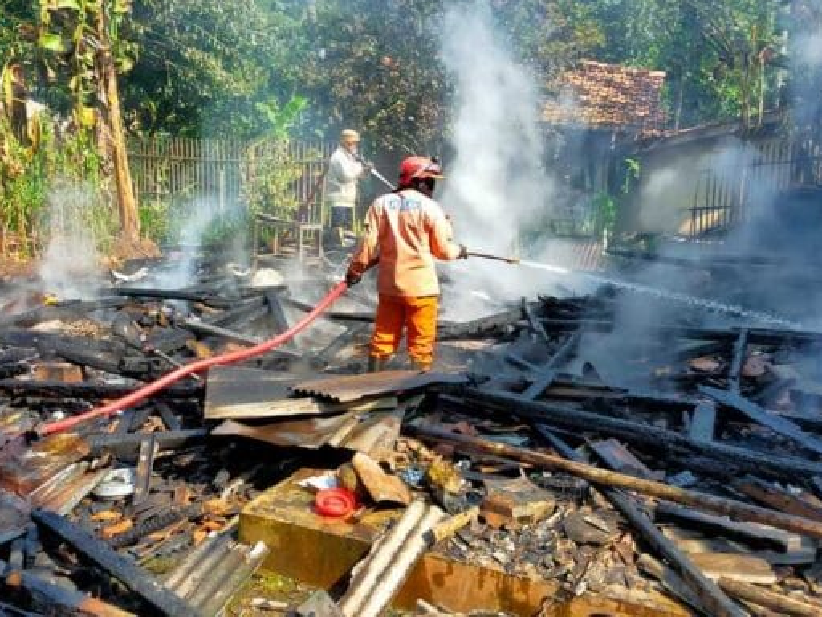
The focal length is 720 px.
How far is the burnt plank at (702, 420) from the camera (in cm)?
548.8
